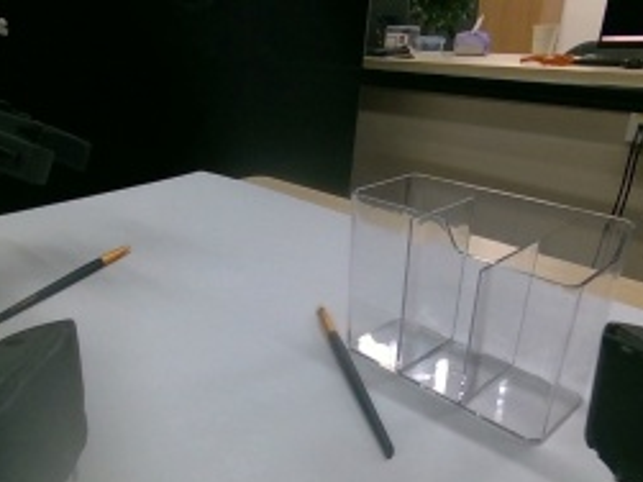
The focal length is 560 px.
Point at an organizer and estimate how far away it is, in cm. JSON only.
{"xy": [485, 265], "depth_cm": 25.5}
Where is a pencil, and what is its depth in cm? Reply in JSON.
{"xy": [108, 257], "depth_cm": 47.0}
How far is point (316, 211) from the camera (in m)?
0.595
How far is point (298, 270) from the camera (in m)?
0.463
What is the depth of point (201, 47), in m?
1.061
